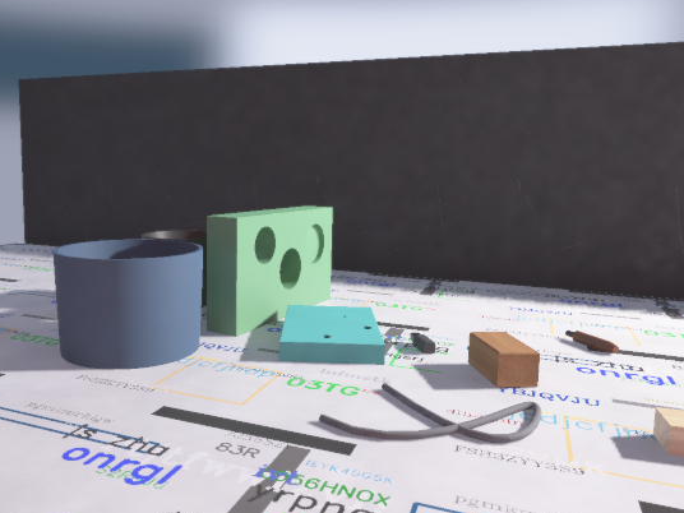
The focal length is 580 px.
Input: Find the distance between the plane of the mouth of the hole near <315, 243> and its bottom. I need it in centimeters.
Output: approximately 0.6cm
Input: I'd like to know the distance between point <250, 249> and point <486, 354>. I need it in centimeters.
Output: approximately 22.3cm
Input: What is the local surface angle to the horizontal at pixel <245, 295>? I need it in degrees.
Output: approximately 90 deg
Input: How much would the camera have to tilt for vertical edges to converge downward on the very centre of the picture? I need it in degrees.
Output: approximately 81 deg
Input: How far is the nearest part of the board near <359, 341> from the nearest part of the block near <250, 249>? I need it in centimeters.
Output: approximately 0.9cm
